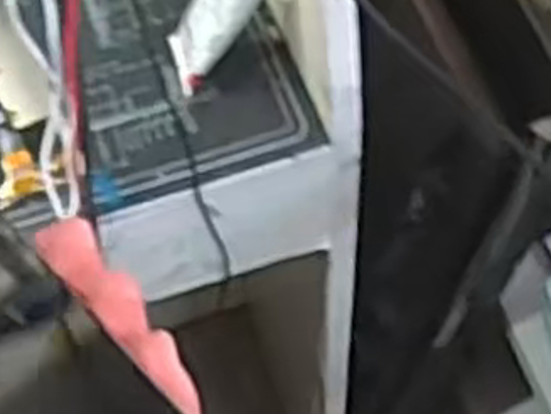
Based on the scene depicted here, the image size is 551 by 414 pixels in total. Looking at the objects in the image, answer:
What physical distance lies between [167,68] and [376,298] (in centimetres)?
45.5

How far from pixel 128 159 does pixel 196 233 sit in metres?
0.067

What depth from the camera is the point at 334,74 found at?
663mm

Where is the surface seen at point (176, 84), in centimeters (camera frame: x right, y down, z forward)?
(-6.1, -7.5, 73.5)

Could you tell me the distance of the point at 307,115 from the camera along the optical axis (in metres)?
0.715

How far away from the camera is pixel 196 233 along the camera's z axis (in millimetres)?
737

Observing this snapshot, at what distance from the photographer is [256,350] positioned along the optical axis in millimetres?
1432

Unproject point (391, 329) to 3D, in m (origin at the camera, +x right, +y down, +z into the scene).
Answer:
(0.113, 0.119, 1.201)

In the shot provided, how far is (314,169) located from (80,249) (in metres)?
0.377

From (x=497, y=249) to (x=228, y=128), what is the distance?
36.4 cm

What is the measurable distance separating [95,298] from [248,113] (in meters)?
0.388

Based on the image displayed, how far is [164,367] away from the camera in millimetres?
324

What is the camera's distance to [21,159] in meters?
0.703

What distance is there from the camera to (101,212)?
0.692 meters

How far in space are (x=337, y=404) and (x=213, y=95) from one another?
1.385 ft

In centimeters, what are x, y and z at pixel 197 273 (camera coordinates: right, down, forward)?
(-5.0, 4.3, 77.9)

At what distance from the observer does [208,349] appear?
1.420 metres

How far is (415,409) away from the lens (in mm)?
1356
